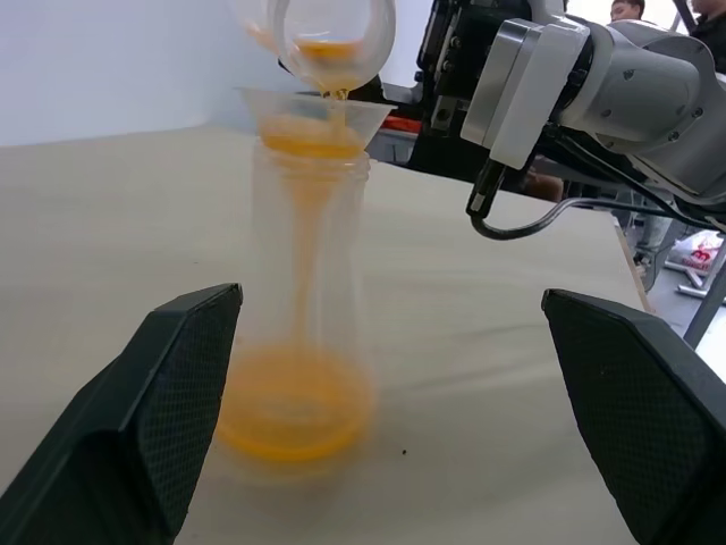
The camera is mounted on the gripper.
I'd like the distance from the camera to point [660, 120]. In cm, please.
20.8
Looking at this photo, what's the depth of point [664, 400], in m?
0.063
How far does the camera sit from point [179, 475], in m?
0.068
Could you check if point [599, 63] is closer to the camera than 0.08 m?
no
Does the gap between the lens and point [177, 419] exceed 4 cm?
yes
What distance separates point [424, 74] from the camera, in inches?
7.9
